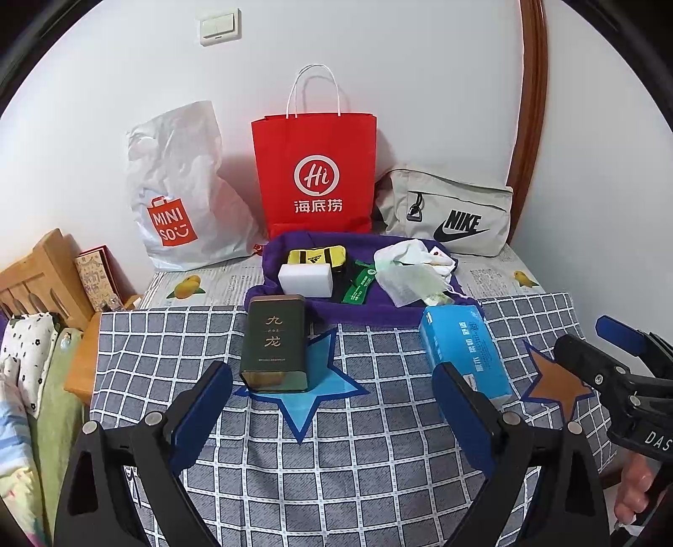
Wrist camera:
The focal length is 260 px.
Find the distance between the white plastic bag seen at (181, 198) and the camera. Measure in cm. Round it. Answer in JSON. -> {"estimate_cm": 36}
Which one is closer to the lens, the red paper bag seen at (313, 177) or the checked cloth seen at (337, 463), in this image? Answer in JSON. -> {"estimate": "checked cloth"}
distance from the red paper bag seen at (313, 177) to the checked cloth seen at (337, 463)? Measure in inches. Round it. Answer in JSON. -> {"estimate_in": 18}
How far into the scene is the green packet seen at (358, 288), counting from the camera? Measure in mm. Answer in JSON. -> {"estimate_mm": 442}
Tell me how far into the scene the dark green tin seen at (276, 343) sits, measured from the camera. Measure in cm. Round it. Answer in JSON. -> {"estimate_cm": 30}
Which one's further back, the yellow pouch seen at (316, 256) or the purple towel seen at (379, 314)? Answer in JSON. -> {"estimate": "yellow pouch"}
